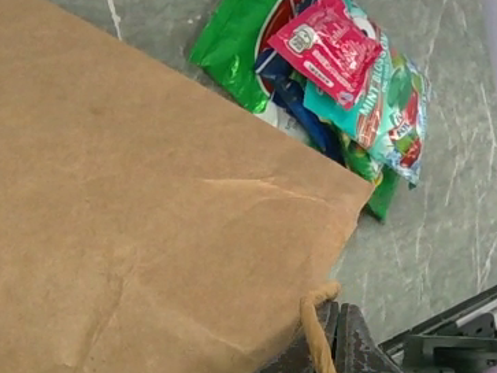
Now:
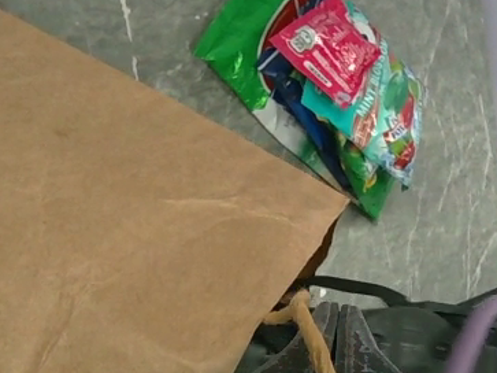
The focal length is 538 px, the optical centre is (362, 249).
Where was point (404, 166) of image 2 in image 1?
[411, 164]
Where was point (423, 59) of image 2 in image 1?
[423, 50]
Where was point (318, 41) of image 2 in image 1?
[317, 40]
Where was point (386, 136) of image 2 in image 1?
[391, 134]
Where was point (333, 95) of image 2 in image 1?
[335, 95]
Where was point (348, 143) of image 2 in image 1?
[352, 143]
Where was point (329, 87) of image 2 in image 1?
[331, 87]
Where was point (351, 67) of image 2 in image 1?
[352, 66]
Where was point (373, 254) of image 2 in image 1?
[382, 254]
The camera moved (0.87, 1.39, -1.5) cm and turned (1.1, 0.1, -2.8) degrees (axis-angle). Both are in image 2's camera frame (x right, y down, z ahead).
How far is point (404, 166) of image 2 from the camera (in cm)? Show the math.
Match in image 1: (411, 164)
Lens distortion: small
Corrected for the turn = (411, 164) rotated by (-1.1, -0.1, 2.8) degrees = (414, 177)
Parallax in y = 177 − 166 = 11 px
Pixels from centre = 177 − 249 = -72 px
Depth = (focal length × move down − pixels from centre × move ahead) ÷ parallax = (538 × 1.39 − (-72) × (-1.5)) ÷ 11 = (747.82 − 108) ÷ 11 = 639.82 ÷ 11 = 58.2 cm
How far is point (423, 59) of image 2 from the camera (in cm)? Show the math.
Match in image 1: (423, 50)
Lens distortion: small
Corrected for the turn = (423, 50) rotated by (-1.1, -0.1, 2.8) degrees = (431, 65)
Parallax in x = 431 − 423 = 8 px, too small to triangulate
Estimated depth ≈ 75.1 cm
